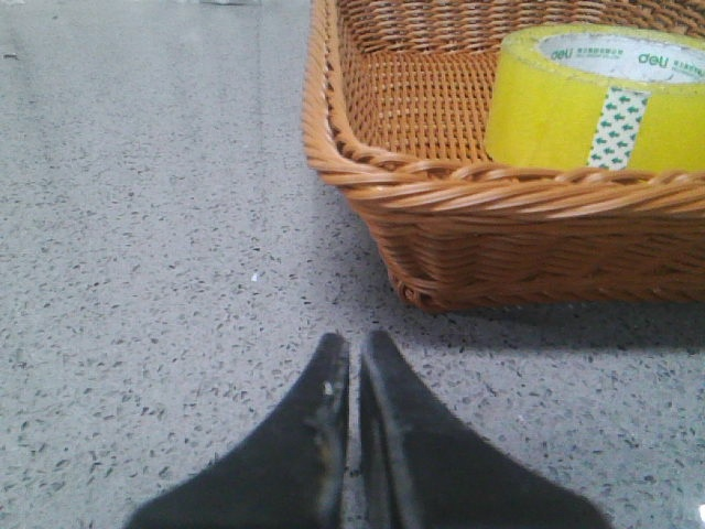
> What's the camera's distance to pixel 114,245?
9 in
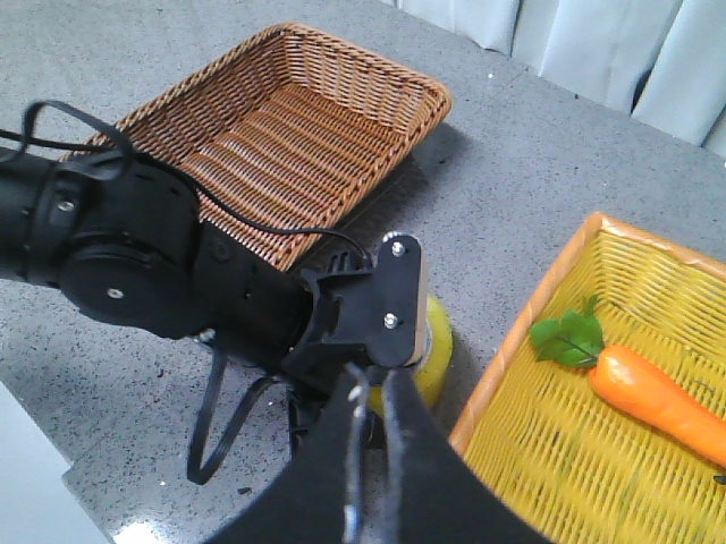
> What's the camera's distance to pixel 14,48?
28 in
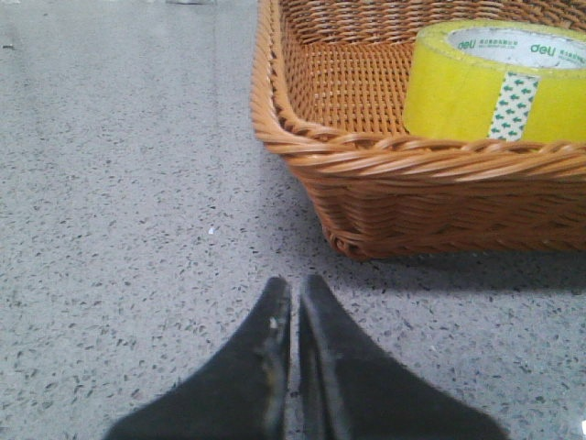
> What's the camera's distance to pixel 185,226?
8 in
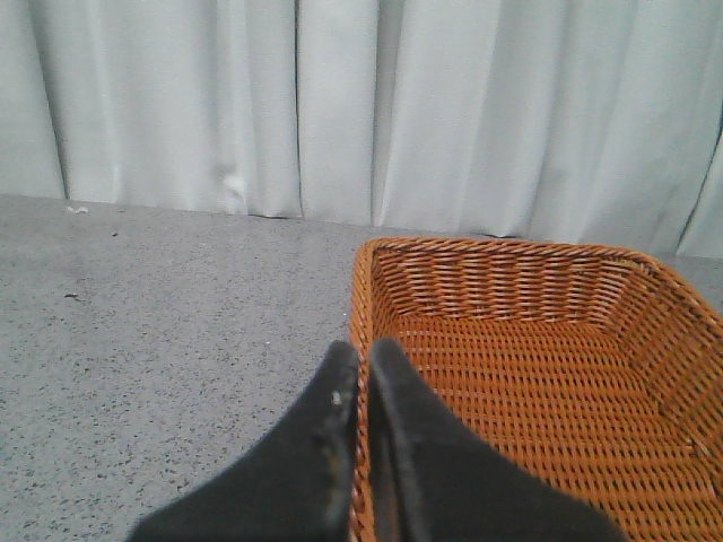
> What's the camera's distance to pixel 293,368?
16 in
